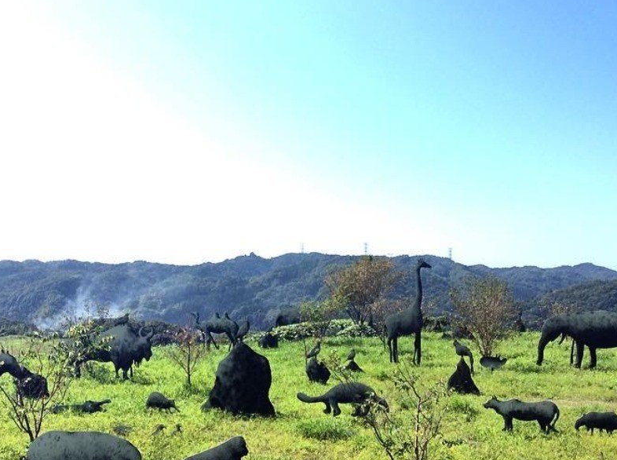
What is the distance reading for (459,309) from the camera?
37436 millimetres

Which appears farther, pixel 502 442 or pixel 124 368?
pixel 124 368

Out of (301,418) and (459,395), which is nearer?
(301,418)

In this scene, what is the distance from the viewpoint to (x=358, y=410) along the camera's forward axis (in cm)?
1666

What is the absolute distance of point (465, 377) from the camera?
79.1 feet

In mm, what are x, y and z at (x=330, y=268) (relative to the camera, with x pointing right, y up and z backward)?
(2271, -4334, -66017)

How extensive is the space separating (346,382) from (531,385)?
32.5 ft

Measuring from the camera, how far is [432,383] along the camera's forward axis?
25.1 meters

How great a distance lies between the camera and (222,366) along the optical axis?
66.2 feet

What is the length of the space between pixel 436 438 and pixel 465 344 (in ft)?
73.9

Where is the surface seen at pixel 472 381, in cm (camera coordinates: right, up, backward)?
(653, -613, -2445)

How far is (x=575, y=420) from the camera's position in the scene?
19.4m

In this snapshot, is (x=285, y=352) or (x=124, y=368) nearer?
(x=124, y=368)

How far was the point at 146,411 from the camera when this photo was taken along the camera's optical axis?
19.8 m

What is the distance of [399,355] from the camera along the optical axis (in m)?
33.9

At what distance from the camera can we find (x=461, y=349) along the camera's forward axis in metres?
27.0

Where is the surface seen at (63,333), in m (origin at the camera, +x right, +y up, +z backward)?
(-9.25, -3.93, -21.97)

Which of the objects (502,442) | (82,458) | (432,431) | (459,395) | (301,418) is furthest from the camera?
(459,395)

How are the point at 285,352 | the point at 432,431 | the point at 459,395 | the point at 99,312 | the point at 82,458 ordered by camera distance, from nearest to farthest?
the point at 82,458 < the point at 432,431 < the point at 459,395 < the point at 99,312 < the point at 285,352

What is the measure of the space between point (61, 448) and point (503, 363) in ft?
78.9

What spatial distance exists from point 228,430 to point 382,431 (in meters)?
4.39

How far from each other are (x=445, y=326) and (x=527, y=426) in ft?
105

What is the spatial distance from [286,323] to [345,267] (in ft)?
26.1
